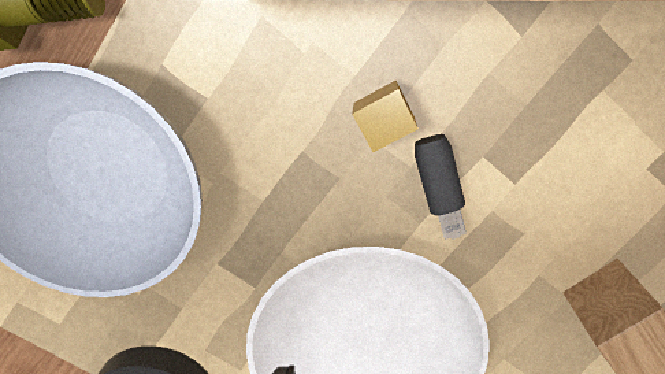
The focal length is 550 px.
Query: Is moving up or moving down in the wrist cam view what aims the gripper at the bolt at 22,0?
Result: Up
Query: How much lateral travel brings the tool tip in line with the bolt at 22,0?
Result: Left by 162mm
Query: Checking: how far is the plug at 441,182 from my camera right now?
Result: Around 264mm
